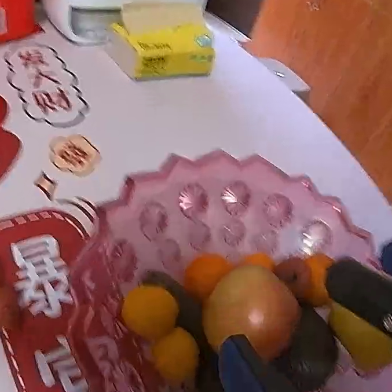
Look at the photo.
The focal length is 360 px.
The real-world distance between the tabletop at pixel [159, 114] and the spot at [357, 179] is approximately 0.299 m.
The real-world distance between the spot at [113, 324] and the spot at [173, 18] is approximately 0.432 m.
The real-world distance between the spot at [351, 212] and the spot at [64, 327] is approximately 0.369 m.
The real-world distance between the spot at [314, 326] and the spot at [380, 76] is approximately 1.711 m.
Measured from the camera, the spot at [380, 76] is 1.544 m away.
